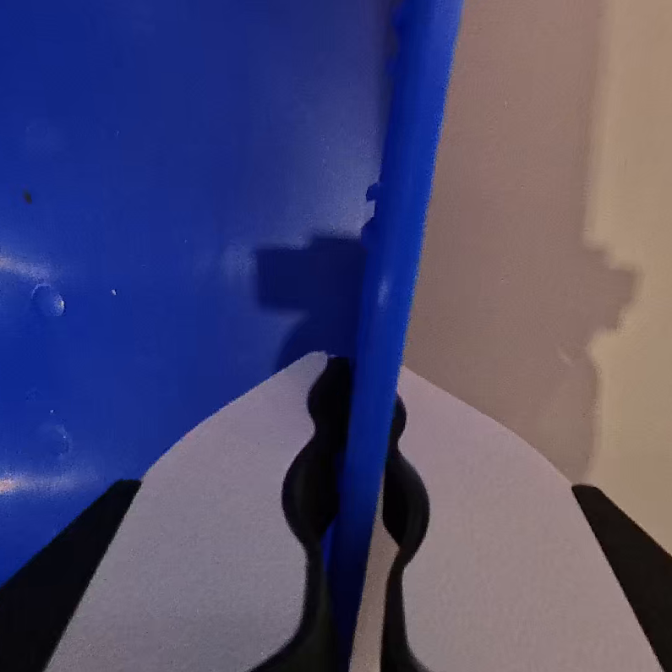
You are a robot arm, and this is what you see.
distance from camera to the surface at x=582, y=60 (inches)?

About 6.5 in from the camera.

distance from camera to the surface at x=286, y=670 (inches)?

About 2.5 in from the camera.

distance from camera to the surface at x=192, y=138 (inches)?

About 7.1 in from the camera.

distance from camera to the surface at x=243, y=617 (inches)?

About 2.8 in from the camera.

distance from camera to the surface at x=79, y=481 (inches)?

About 8.3 in from the camera.

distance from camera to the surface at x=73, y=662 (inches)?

About 2.6 in from the camera.

